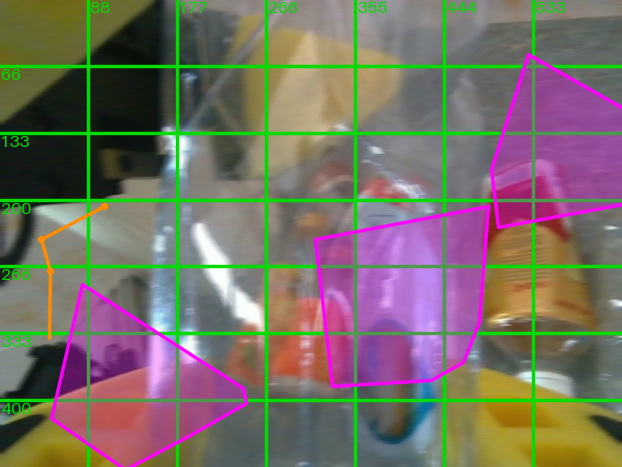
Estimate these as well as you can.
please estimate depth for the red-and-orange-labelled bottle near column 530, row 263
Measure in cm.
25.3 centimetres
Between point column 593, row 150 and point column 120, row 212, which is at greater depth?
Point column 120, row 212
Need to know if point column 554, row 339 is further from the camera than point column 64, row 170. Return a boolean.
True
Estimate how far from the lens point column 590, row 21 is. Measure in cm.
45.4 centimetres
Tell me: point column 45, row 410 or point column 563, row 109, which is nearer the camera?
Point column 45, row 410
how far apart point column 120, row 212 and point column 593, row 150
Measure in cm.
48.6 centimetres
